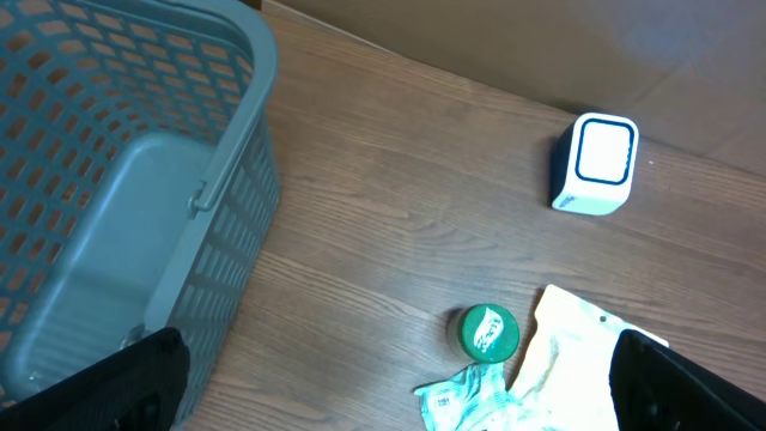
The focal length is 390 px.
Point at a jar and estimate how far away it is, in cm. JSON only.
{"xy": [482, 329], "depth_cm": 43.4}
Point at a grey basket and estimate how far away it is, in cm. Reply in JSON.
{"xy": [139, 187], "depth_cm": 53.2}
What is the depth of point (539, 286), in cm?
53.8
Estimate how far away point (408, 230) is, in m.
0.55
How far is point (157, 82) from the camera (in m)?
0.42
